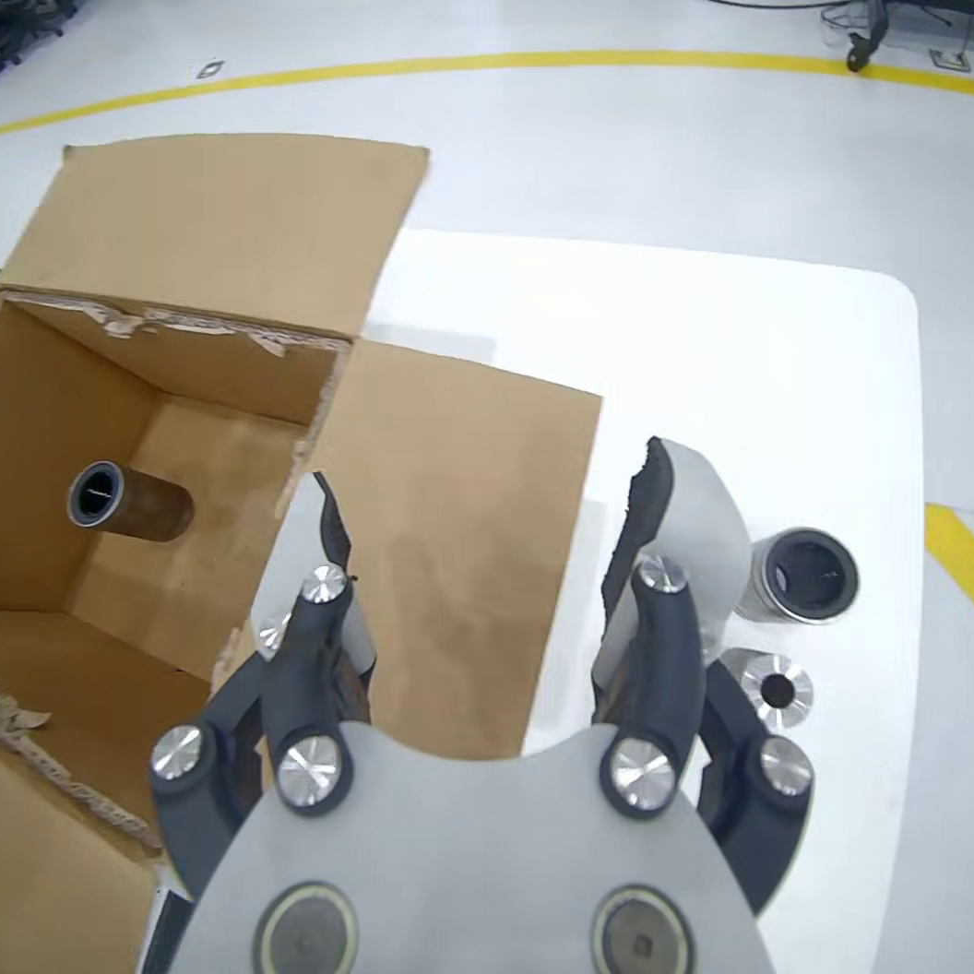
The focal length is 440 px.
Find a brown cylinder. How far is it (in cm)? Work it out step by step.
Location: (138, 502)
Edge pixels: (125, 536), (137, 471)
Apparent size = √((137 − 125)² + (536 − 471)²) = 66 px
Physical size ≈ 4.9 cm
Distance from the camera = focal length × physical size / apparent size = 440 × 4.9 / 66 = 32.7 cm
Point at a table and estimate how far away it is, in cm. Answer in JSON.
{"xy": [751, 370], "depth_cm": 34.0}
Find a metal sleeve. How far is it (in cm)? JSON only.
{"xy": [801, 577], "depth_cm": 26.5}
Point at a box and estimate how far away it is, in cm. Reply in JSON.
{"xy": [198, 230], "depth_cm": 24.2}
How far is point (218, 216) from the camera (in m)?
0.24
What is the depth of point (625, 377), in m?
0.36
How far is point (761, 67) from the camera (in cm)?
132.4
